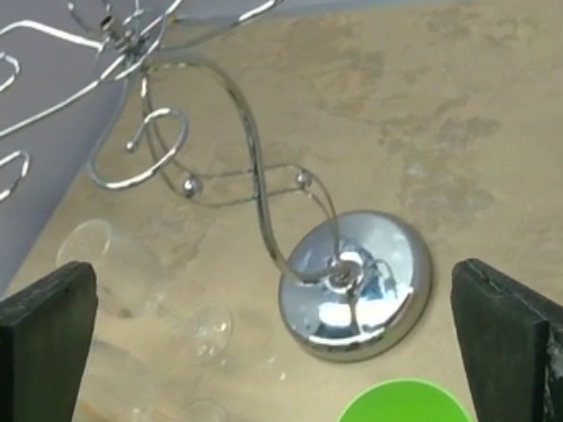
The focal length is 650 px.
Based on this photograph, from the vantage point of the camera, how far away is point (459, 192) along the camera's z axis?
23.45 inches

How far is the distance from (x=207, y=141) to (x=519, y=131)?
1.295ft

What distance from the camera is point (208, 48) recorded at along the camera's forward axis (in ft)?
3.117

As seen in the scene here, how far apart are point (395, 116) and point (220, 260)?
0.244 m

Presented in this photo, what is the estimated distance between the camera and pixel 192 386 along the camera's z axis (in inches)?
24.86

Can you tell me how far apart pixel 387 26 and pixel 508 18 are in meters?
0.147

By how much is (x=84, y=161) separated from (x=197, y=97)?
9.13 inches

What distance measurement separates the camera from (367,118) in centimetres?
70.6

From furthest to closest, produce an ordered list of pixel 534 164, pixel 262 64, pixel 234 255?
pixel 262 64 > pixel 234 255 > pixel 534 164

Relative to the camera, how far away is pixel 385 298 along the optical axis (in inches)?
21.71

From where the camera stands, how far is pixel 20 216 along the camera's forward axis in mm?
929

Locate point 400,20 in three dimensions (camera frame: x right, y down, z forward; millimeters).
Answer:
(142, -228, 766)

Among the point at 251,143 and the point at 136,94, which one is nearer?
the point at 251,143

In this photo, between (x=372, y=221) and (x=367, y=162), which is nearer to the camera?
(x=372, y=221)

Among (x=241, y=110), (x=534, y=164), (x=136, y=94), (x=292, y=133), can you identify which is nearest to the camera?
(x=241, y=110)

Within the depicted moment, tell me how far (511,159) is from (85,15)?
2.277 feet

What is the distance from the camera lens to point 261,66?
858mm

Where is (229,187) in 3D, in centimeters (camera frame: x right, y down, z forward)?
(-6.1, -2.8, 76.0)

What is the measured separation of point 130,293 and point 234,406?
144 millimetres

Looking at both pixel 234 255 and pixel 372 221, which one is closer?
pixel 372 221

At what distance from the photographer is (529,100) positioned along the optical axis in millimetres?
611

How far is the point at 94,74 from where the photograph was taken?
99.8 cm

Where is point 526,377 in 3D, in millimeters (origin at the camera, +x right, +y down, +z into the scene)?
(40, 27, 105)
